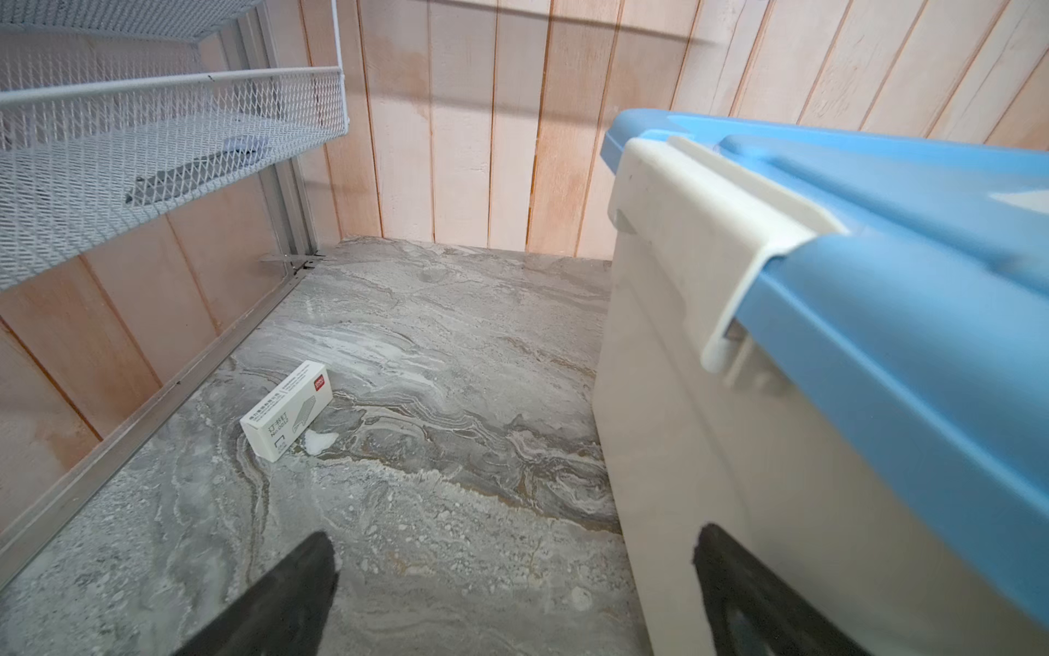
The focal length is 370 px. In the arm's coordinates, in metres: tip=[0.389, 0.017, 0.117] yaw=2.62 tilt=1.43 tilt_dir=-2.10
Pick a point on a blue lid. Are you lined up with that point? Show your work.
Blue lid: at (897, 315)
Where the gripper would land if it went straight down: below the image
Offset right in the image ~ 0.051 m
Offset up in the image ~ -0.003 m
Image right, in the arm's axes = (cos(yaw), sin(yaw)) = (cos(2.62), sin(2.62)) = (-0.867, 0.498)
Image up, in the arm's axes = (-sin(yaw), cos(yaw)) = (-0.498, -0.867)
Move = offset right * image right + offset up * image up = 0.051 * (-0.867, 0.498) + (-0.003) * (-0.498, -0.867) = (-0.043, 0.028) m
Target = tip + move = (0.389, 0.017) + (-0.043, 0.028) = (0.346, 0.045) m
Length of the move = sqrt((-0.043)**2 + 0.028**2) = 0.051 m
Lined up (within 0.02 m)? 0.051 >= 0.02, so no
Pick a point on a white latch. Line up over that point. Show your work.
White latch: at (715, 220)
Where the gripper would land if it went straight down: below the image
Offset right in the image ~ 0.044 m
Offset up in the image ~ 0.037 m
Image right, in the arm's axes = (cos(yaw), sin(yaw)) = (cos(2.62), sin(2.62)) = (-0.867, 0.498)
Image up, in the arm's axes = (-sin(yaw), cos(yaw)) = (-0.498, -0.867)
Move = offset right * image right + offset up * image up = 0.044 * (-0.867, 0.498) + 0.037 * (-0.498, -0.867) = (-0.057, -0.010) m
Target = tip + move = (0.389, 0.017) + (-0.057, -0.010) = (0.332, 0.007) m
Length of the move = sqrt((-0.057)**2 + (-0.010)**2) = 0.058 m
Lined up before moving (within 0.02 m)? 0.058 >= 0.02, so no
